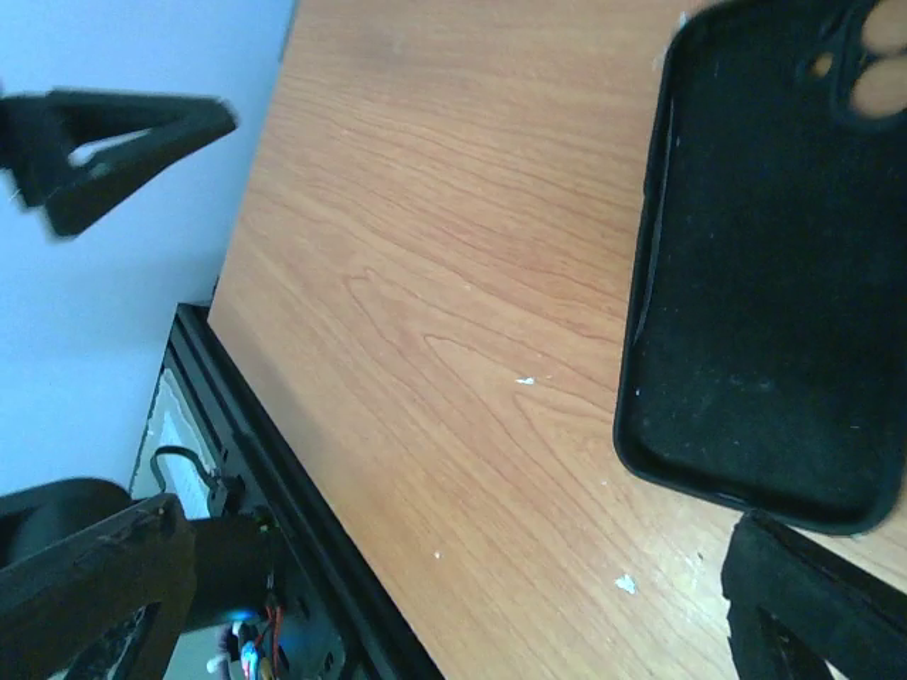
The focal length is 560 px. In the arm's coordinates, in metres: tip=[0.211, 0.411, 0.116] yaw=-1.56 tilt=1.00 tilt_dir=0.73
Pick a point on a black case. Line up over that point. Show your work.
Black case: pixel (763, 393)
Where the gripper would land: (708, 493)
Offset right in the image ≈ 0.017 m
Offset up in the image ≈ 0.029 m
Image right, in the arm's axes = (cos(yaw), sin(yaw)) = (cos(-1.56), sin(-1.56)) = (0.011, -1.000)
Image up, in the arm's axes = (-sin(yaw), cos(yaw)) = (1.000, 0.011)
Move = offset right × image right + offset up × image up = 0.017 × (0.011, -1.000) + 0.029 × (1.000, 0.011) = (0.029, -0.017) m
Goal = tip + move = (0.211, 0.411) + (0.029, -0.017) = (0.240, 0.394) m
Distance to move = √(0.029² + (-0.017)²) = 0.034 m
Lined up before moving (within 0.02 m)? 0.034 ≥ 0.02, so no
